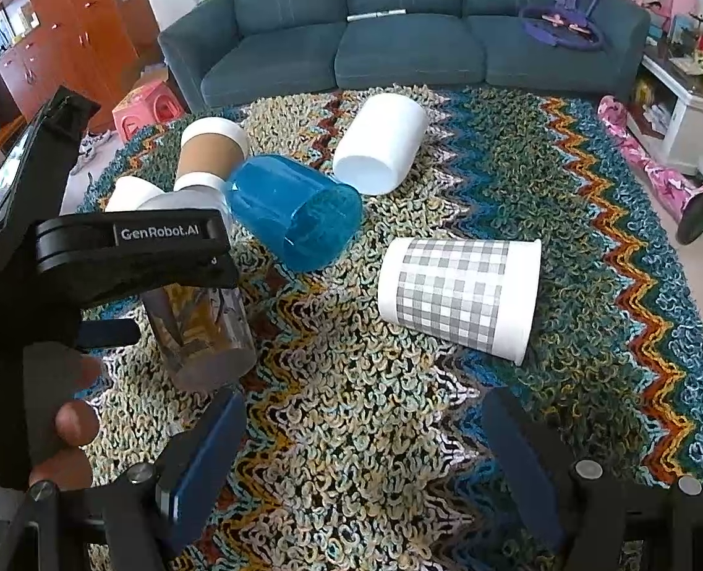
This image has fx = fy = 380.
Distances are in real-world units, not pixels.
line length point <203, 259> to point <579, 279> - 24.2 centimeters
depth at point <579, 279> - 23.9 centimeters
camera depth of point <205, 76> - 136.7 centimeters
point <205, 76> to point <499, 495> dist - 171.3 centimeters
depth reading for point <509, 82> - 116.3 centimeters
camera range gap point <639, 284> over point <527, 561> - 8.4 centimeters
point <499, 495> z-depth - 17.1 centimeters
point <203, 259> depth from viewpoint - 15.3 centimeters
